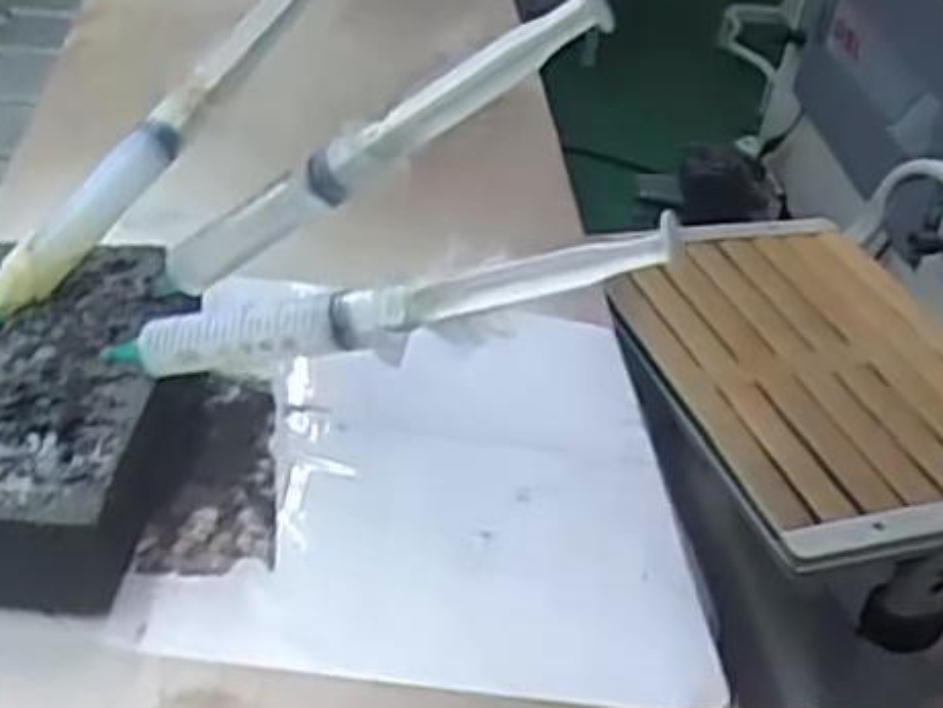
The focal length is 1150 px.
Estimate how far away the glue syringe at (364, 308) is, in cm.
30.0
